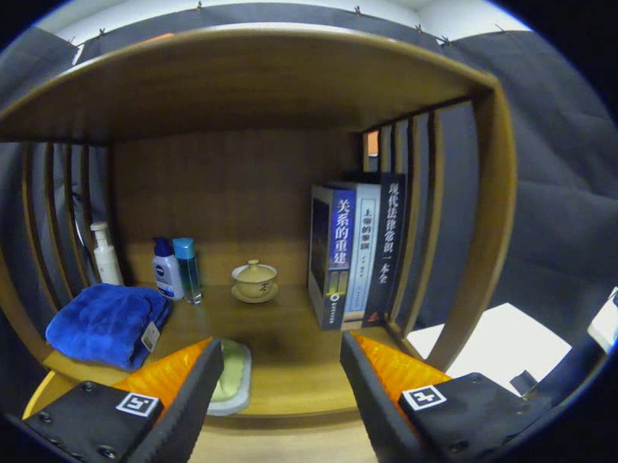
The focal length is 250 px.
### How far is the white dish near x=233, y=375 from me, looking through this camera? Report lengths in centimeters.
Approx. 23 cm

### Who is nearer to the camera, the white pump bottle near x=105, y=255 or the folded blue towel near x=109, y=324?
The folded blue towel

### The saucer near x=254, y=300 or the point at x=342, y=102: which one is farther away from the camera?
The saucer near x=254, y=300

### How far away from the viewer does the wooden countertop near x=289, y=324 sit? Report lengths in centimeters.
Approx. 39 cm

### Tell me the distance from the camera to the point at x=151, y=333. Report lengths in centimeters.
Approx. 29 cm

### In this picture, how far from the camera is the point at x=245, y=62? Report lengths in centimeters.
Approx. 17 cm

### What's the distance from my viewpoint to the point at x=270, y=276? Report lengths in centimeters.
Approx. 45 cm

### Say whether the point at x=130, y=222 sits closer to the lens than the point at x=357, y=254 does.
No

